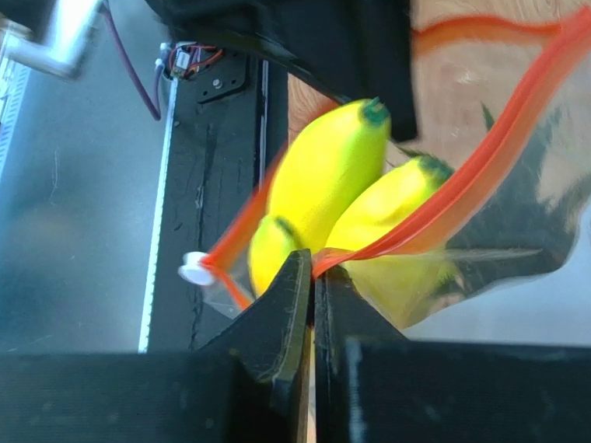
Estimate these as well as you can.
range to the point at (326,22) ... 202 millimeters
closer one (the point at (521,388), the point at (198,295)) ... the point at (521,388)
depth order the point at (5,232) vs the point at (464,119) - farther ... the point at (5,232)
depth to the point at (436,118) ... 423 millimeters
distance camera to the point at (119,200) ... 599 millimeters
